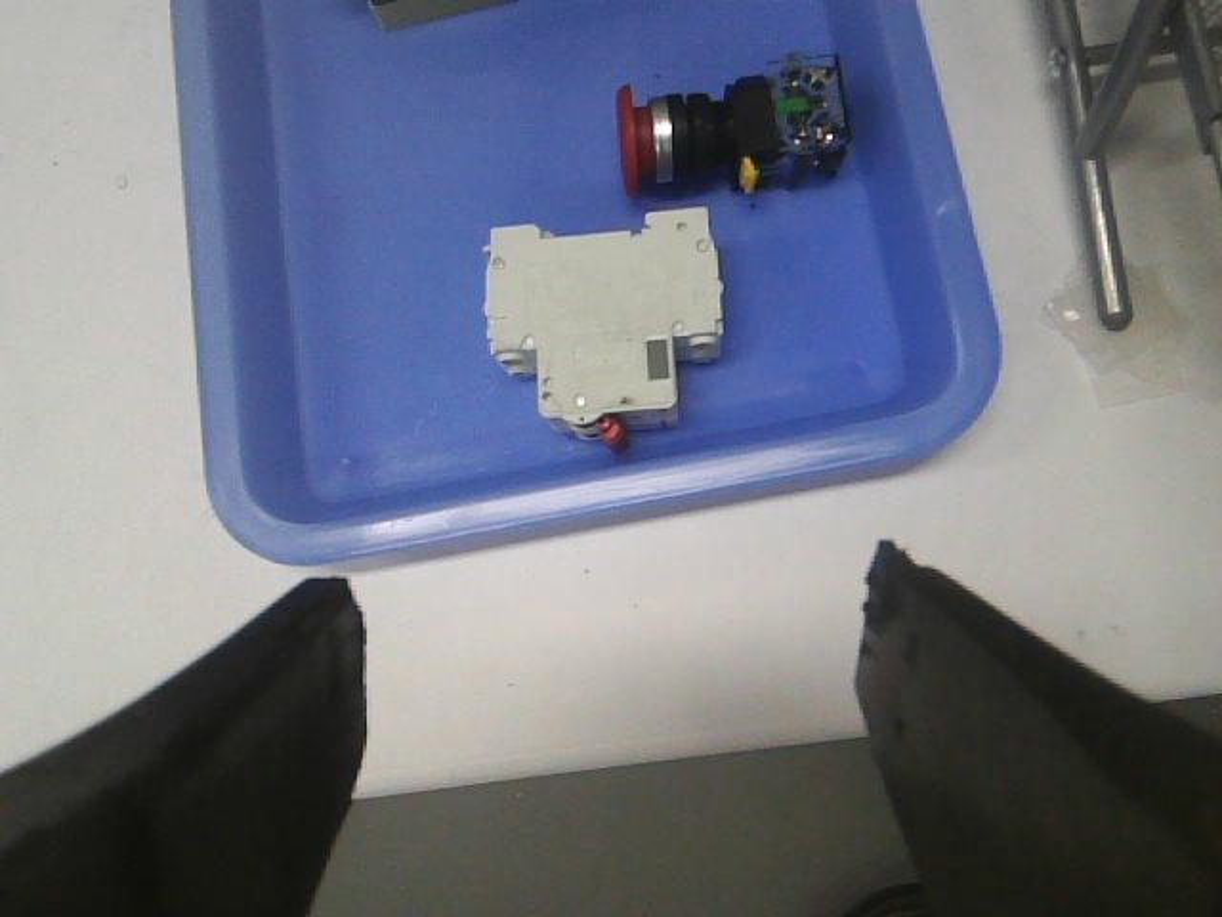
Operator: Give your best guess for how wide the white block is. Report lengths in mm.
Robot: 76 mm
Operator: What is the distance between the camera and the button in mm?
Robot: 319 mm
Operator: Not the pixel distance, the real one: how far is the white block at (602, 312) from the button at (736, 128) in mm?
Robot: 80 mm
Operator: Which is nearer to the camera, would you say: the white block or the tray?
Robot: The white block
